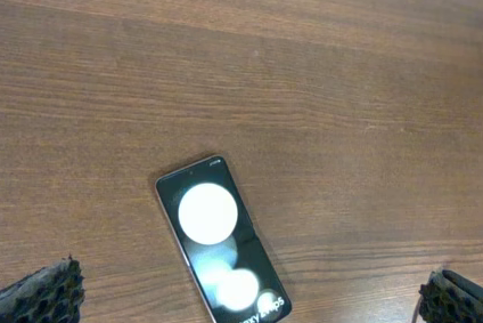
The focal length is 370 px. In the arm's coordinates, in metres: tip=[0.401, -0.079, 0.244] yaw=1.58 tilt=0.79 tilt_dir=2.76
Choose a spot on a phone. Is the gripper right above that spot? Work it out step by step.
Phone: pixel (248, 304)
Where the gripper would land: (153, 263)
Error right in the image ≈ 0.086 m
Error up in the image ≈ -0.035 m
Image right, in the arm's axes = (cos(yaw), sin(yaw)) = (cos(1.58), sin(1.58)) = (-0.009, 1.000)
Image up, in the arm's axes = (-sin(yaw), cos(yaw)) = (-1.000, -0.009)
Move = error right × image right + error up × image up = 0.086 × (-0.009, 1.000) + (-0.035) × (-1.000, -0.009) = (0.034, 0.086) m
Goal = tip + move = (0.401, -0.079) + (0.034, 0.086) = (0.435, 0.007) m
Distance to move = √(0.034² + 0.086²) = 0.092 m
Lined up (within 0.02 m)? 0.092 ≥ 0.02, so no
